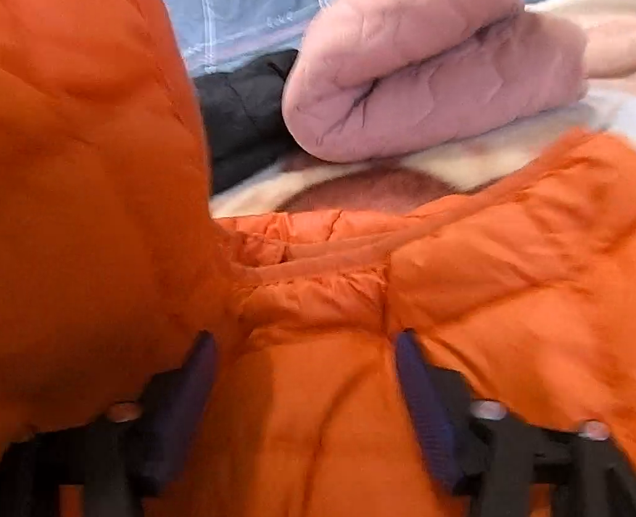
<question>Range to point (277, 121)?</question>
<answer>Around 305 mm.</answer>
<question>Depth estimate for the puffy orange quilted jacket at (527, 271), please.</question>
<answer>Around 108 mm.</answer>
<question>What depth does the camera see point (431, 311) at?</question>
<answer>Around 121 mm.</answer>
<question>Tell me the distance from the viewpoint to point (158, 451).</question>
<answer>Around 66 mm.</answer>
